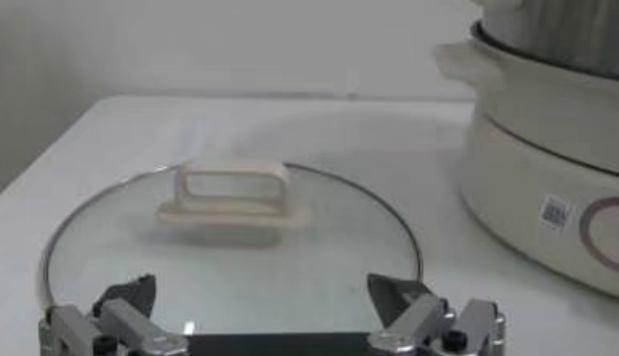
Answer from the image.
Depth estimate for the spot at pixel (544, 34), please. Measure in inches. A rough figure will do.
14

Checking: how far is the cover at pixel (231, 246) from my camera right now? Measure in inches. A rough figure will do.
16

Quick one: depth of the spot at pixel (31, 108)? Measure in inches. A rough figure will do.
29

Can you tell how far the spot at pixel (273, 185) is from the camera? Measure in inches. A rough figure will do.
16

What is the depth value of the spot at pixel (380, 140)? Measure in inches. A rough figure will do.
25

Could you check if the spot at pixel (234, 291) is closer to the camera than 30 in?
yes

